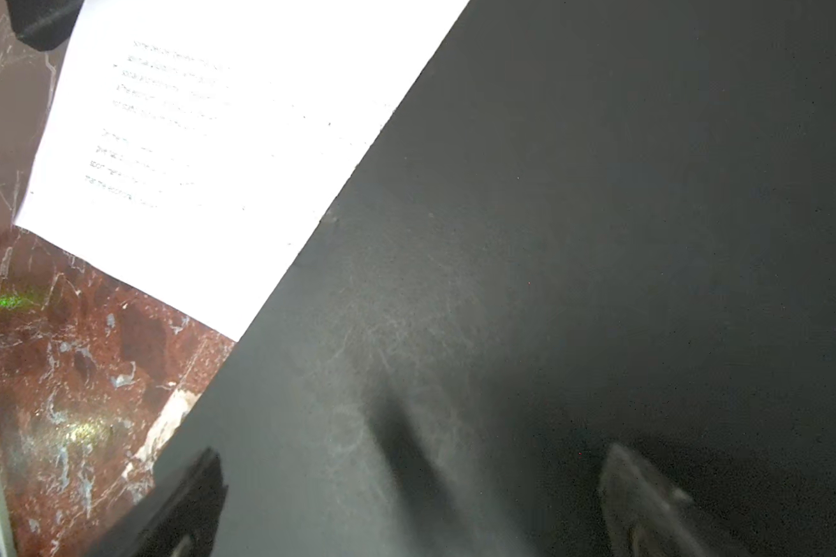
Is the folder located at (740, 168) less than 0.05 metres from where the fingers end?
no
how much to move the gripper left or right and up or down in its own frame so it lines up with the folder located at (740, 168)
right: 0.073 metres, up: 0.055 metres
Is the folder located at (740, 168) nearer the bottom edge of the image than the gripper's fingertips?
no
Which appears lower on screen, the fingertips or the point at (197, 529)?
the point at (197, 529)
